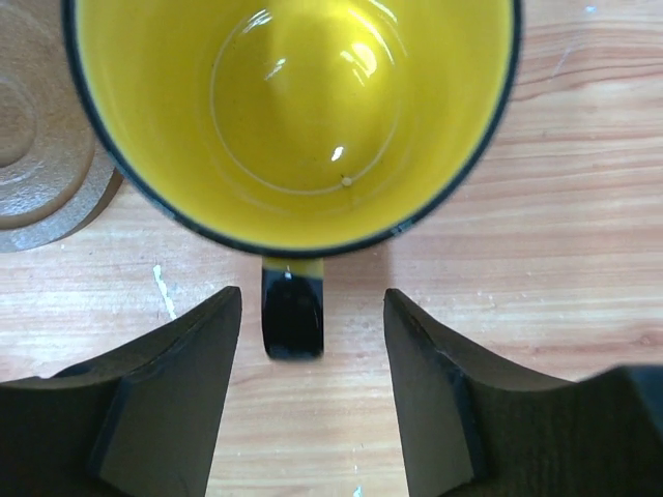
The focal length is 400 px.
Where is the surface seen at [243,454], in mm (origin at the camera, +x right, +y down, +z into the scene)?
(-42, 103, 197)

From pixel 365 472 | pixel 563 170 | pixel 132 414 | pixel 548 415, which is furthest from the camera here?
pixel 365 472

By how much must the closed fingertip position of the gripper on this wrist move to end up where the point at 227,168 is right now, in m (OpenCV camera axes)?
(-0.031, -0.049, 0.002)

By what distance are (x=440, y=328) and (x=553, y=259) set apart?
0.369ft

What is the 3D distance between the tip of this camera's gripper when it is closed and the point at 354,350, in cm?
5.4

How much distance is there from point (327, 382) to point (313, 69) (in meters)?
0.139

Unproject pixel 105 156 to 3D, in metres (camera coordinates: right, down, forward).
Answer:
(-0.089, -0.035, 0.159)

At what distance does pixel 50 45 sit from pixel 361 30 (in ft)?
0.387

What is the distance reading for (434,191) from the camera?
0.083 metres

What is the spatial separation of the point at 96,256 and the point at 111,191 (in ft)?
0.103

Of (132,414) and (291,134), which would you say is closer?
(132,414)

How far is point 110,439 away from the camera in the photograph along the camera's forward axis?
0.203ft

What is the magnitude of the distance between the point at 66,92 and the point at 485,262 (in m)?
0.188

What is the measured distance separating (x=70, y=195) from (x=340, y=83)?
11.7cm

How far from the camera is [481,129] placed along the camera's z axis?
8.1cm

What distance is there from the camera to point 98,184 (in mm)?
161

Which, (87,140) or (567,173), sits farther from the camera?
(567,173)

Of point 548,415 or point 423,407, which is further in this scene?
point 423,407

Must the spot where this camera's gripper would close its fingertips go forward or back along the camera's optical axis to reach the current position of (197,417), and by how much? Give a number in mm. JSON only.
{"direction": "back", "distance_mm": 48}

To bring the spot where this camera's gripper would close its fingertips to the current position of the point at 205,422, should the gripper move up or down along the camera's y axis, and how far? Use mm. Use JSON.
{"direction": "down", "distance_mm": 28}

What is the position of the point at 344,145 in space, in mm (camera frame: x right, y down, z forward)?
(6, -41, 163)

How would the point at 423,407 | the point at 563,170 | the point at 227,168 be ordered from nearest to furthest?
the point at 423,407 → the point at 227,168 → the point at 563,170

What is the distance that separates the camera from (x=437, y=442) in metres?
0.079

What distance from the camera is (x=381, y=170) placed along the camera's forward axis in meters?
0.154

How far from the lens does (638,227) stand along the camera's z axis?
0.184 m

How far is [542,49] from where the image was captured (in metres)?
0.168

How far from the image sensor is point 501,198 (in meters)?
0.179
